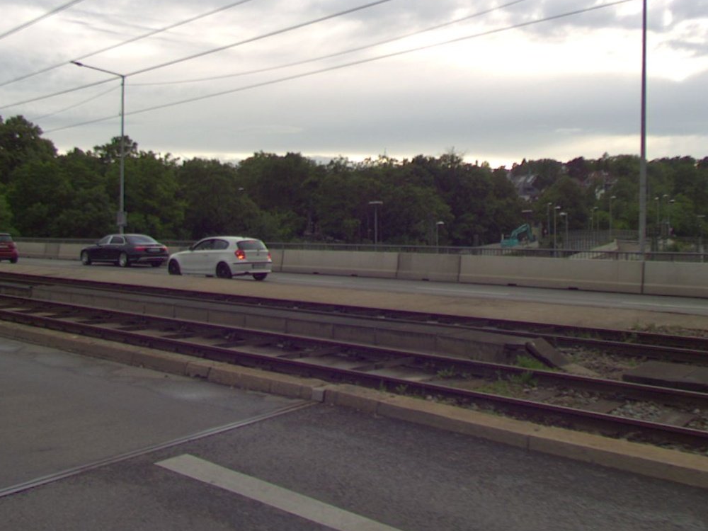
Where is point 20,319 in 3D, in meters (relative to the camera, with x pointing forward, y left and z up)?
(15.05, 7.11, -1.11)

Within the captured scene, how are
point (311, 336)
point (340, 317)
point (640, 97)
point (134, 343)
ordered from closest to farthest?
point (311, 336)
point (134, 343)
point (340, 317)
point (640, 97)

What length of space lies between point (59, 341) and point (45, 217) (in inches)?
2677

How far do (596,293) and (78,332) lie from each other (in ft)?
47.0

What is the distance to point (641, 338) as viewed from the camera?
11.7 meters

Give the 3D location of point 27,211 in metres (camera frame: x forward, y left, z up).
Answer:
(73.49, 34.21, 5.54)

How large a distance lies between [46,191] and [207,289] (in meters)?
59.6

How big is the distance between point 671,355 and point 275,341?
595 centimetres

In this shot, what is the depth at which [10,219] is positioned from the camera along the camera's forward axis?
75.8 m

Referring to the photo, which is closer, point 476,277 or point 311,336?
point 311,336

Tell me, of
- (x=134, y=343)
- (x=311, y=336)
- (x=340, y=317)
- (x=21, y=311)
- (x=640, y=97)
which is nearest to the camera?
(x=311, y=336)

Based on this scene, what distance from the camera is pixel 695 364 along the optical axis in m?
8.89

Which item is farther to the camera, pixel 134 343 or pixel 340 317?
pixel 340 317

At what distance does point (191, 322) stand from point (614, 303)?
1255 cm

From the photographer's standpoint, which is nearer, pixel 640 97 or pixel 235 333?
pixel 235 333

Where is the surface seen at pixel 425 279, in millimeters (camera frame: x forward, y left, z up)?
(24618, -2494, -437)

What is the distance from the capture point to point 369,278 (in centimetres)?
2625

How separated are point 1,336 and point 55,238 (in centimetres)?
6667

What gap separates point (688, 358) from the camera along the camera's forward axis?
888 cm

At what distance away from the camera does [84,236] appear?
2825 inches

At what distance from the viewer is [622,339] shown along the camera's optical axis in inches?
430

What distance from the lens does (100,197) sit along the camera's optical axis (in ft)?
242

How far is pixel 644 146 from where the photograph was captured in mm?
21748
